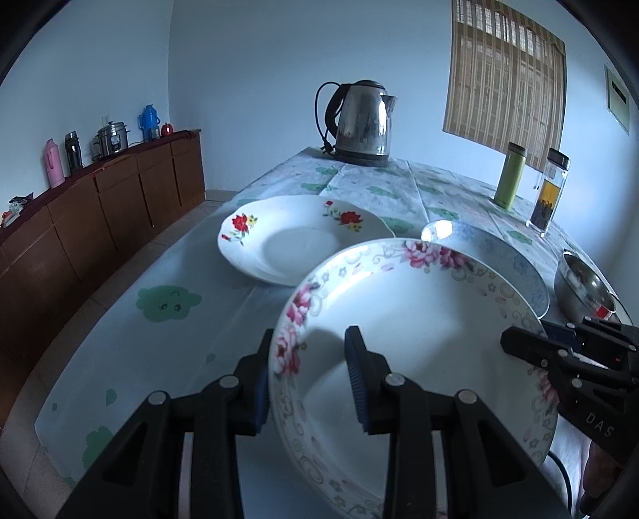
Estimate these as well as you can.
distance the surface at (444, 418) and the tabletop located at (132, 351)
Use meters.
0.20
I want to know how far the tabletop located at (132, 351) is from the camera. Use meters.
0.14
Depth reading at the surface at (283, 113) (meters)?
1.67
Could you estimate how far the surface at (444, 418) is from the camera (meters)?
0.06
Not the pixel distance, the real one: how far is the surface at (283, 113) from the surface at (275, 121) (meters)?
0.11
